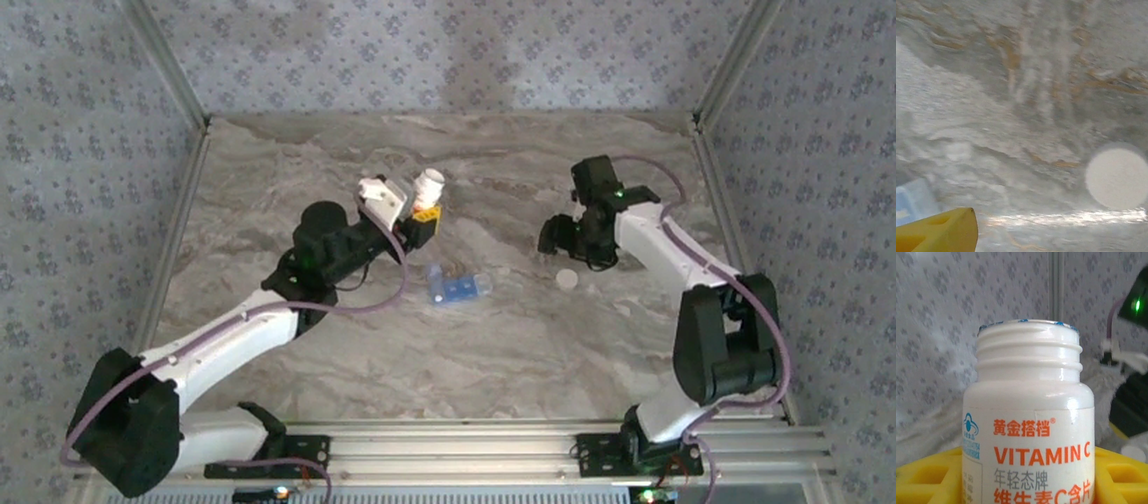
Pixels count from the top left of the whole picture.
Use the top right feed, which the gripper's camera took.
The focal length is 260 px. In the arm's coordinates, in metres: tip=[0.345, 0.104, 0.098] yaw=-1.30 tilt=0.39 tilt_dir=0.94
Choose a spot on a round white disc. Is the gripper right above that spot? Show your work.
Round white disc: pixel (1118, 177)
Spot straight below the gripper: (1089, 161)
Gap right in the picture ≈ 0.018 m
Gap up in the picture ≈ -0.009 m
Picture right, in the arm's axes = (cos(yaw), sin(yaw)) = (cos(-1.30), sin(-1.30)) = (0.267, -0.964)
Picture up, in the arm's axes = (-sin(yaw), cos(yaw)) = (0.964, 0.267)
Move = gap right * picture right + gap up * picture up = 0.018 * (0.267, -0.964) + (-0.009) * (0.964, 0.267) = (-0.004, -0.020) m
Goal = tip + move = (0.345, 0.104) + (-0.004, -0.020) = (0.341, 0.084) m
Length of the move = sqrt((-0.004)^2 + (-0.020)^2) = 0.02040 m
Lined up (within 0.02 m)? 0.02040 >= 0.02, so no
